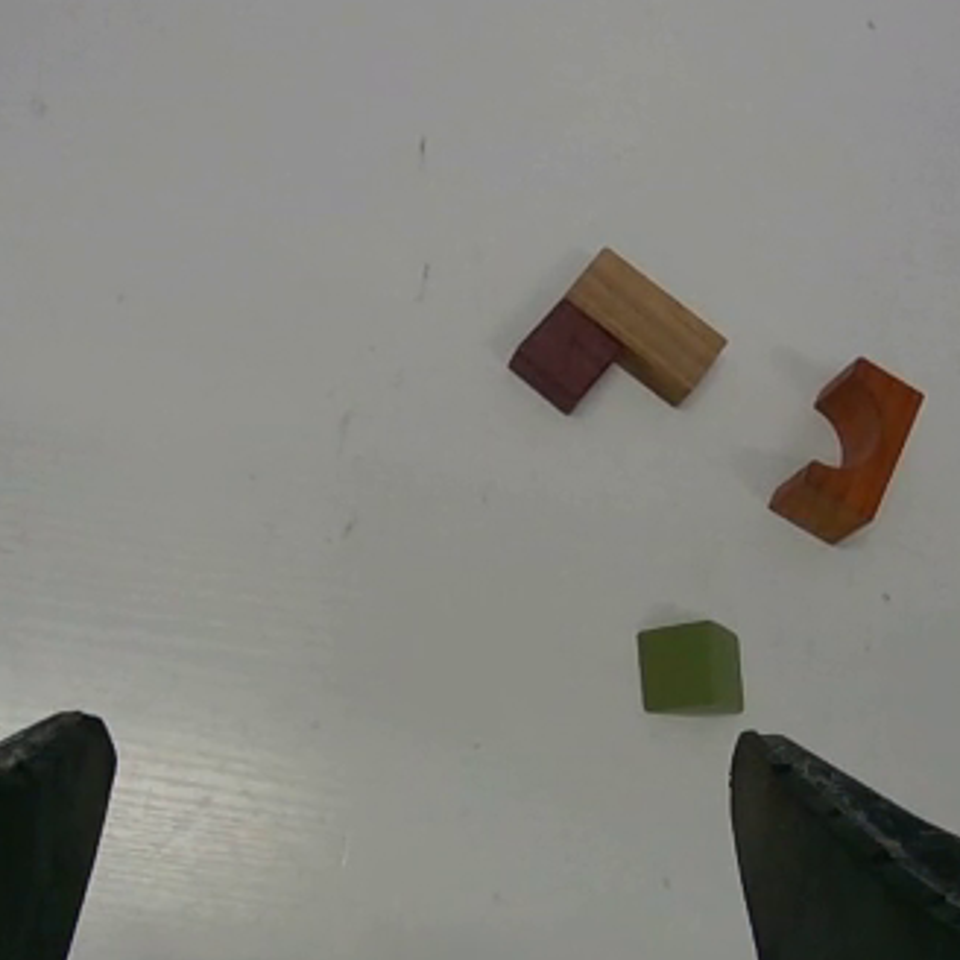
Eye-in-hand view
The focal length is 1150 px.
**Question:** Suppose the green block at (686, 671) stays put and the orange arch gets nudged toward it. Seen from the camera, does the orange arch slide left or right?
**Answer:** left

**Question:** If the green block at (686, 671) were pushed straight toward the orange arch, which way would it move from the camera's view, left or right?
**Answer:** right

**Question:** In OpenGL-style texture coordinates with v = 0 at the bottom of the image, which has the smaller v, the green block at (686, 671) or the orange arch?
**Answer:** the green block

